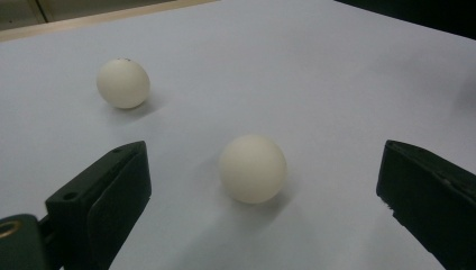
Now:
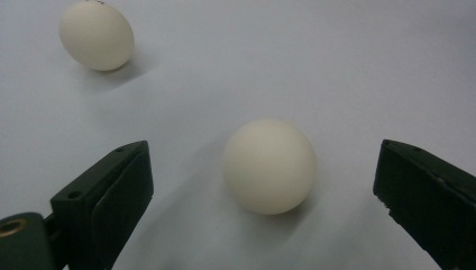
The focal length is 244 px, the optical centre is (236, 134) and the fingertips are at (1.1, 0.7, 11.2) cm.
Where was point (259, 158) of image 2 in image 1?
[242, 159]
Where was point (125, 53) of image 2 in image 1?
[142, 95]
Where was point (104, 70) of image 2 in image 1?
[126, 108]
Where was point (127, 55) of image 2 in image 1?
[144, 96]
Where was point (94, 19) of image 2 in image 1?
[121, 70]
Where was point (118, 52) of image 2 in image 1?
[137, 94]
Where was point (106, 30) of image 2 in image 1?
[130, 78]
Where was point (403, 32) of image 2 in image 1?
[362, 72]
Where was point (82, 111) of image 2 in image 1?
[109, 139]
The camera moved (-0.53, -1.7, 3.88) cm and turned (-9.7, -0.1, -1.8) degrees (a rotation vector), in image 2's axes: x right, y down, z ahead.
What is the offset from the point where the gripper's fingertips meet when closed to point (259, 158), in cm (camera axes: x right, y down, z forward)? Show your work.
Same point in image 1: (242, 159)
Lens distortion: small
Without the rotation = (242, 159) rotated by (9.7, 0.1, 1.8) degrees = (242, 118)
Disparity in y = 118 - 158 = -40 px
Pixels from centre = 118 - 134 = -16 px
Depth = (focal length × move down - pixels from centre × move ahead) / disparity = (244 × (-1.7) - (-16) × 3.88) / (-40) = (-414.8 - (-62.08)) / (-40) = -352.72 / (-40) = 8.8 cm
Right of the camera = (x - centre x) × depth / focal length = (259 - 236) × 8.8 / 244 = 0.8 cm
Down from the camera = (y - centre y) × depth / focal length = (158 - 134) × 8.8 / 244 = 0.9 cm
Offset = (right, down, depth) - fingertips = (0.8, 0.9, 8.8) - (1.1, 0.7, 11.2) = (-0.3, 0.2, -2.4) cm
Between the fingers? yes
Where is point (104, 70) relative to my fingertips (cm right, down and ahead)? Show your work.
Same point in image 1: (126, 108)
Lens distortion: small
Without the rotation = (126, 108) rotated by (9.7, 0.1, 1.8) degrees = (124, 61)
Disparity in x = 124 - 104 = 20 px
Pixels from centre = 124 - 236 = -112 px
Depth = (focal length × move right - pixels from centre × move ahead) / disparity = (244 × (-0.53) - (-112) × 3.88) / 20 = (-129.32 - (-434.56)) / 20 = 305.24 / 20 = 15.3 cm
Right of the camera ≈ -8.4 cm
Down from the camera ≈ -4.1 cm
Offset = (right, down, depth) - fingertips = (-8.4, -4.1, 15.3) - (1.1, 0.7, 11.2) = (-9.5, -4.8, 4.1) cm
Between the fingers? no
